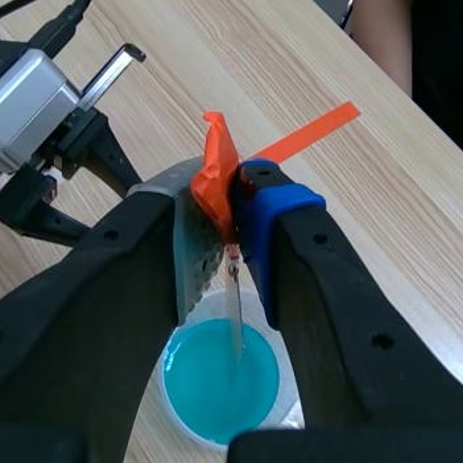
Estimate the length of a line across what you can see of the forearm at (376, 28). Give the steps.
True size ≈ 8.0 cm
Opposite edges: (352, 29), (410, 28)
Apparent size = √((410 − 352)² + (29 − 28)²) = 58 px
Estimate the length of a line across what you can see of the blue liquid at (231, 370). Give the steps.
True size ≈ 7.7 cm
Opposite edges: (173, 405), (271, 348)
Apparent size = √((271 − 173)² + (405 − 348)²) = 113 px
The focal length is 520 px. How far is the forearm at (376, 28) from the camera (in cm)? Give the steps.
Depth = focal length × true size / apparent size = 520 × 8.0 / 58 = 71.7 cm
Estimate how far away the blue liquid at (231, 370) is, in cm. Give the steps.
Depth = focal length × true size / apparent size = 520 × 7.7 / 113 = 35.4 cm
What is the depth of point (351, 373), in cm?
6.1
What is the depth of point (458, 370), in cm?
42.3
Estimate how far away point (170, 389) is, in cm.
35.6
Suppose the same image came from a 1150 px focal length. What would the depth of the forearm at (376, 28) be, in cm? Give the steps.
Depth = focal length × true size / apparent size = 1150 × 8.0 / 58 = 158.6 cm
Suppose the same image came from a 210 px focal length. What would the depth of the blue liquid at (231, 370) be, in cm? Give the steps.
Depth = focal length × true size / apparent size = 210 × 7.7 / 113 = 14.3 cm
